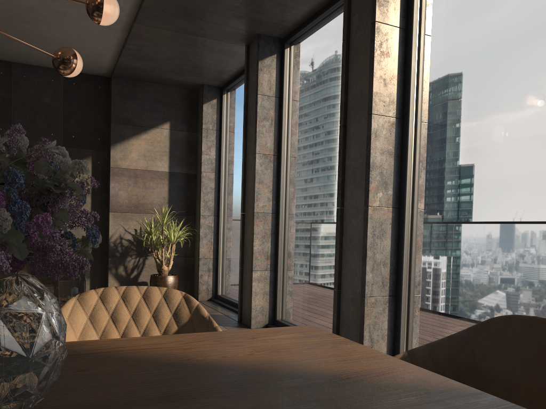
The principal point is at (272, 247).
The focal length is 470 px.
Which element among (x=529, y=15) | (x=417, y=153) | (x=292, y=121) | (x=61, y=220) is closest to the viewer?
(x=61, y=220)

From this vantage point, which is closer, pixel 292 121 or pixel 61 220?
pixel 61 220

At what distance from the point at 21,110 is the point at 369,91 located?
4884 mm

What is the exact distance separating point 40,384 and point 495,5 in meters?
2.91

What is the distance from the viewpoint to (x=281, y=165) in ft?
15.9

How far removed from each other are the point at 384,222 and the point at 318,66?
1890mm

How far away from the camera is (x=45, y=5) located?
438 centimetres

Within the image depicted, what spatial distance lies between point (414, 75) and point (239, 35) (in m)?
2.35

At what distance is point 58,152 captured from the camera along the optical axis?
0.64m

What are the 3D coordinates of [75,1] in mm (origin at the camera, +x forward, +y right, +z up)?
(2708, -1133, 1418)

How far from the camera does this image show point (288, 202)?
15.7ft

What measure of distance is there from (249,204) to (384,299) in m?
2.25

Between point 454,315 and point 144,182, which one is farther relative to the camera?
point 144,182

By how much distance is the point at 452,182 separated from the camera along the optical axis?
9.31ft

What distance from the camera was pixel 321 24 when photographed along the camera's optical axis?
424 cm

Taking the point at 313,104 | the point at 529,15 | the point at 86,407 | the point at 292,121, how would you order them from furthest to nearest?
1. the point at 292,121
2. the point at 313,104
3. the point at 529,15
4. the point at 86,407

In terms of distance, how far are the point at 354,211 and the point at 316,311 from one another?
1283 mm

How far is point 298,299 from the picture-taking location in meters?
4.57

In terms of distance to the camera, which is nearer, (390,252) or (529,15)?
(529,15)

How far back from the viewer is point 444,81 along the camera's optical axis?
2904 millimetres

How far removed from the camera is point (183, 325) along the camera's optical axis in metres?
1.49

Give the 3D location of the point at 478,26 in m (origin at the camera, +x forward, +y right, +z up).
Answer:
(2.68, 1.17, 1.26)

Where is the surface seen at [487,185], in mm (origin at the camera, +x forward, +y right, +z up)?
(2608, 1189, 344)
